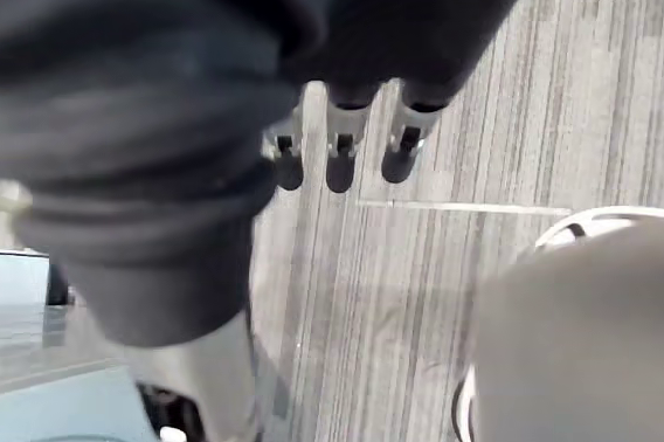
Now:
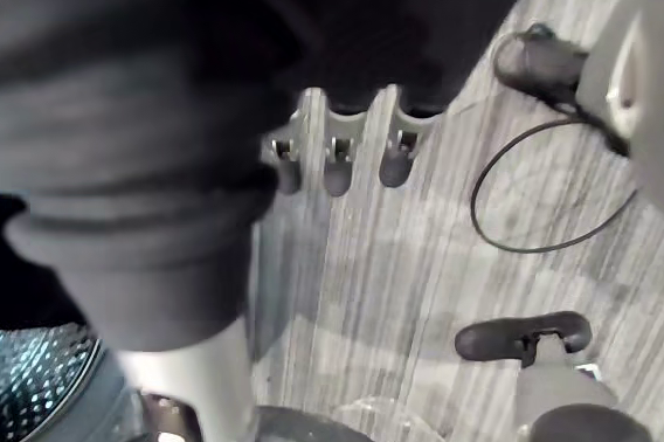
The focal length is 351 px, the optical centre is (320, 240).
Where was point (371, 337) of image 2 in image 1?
out of view
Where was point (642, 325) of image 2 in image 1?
out of view
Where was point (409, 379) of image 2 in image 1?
out of view
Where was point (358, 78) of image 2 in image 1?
on the gripper
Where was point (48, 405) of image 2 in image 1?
out of view
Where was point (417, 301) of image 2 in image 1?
out of view
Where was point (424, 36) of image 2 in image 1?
on the gripper
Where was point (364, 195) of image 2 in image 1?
out of view
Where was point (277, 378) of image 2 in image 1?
out of view
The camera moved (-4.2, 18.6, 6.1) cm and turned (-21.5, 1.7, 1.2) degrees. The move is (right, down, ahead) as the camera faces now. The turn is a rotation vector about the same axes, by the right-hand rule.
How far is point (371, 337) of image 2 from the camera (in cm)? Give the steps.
Match in image 1: out of view, so can't triangulate
Estimated depth ≈ 68.5 cm
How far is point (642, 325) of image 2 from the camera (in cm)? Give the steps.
Match in image 1: out of view, so can't triangulate
Estimated depth ≈ 53.0 cm
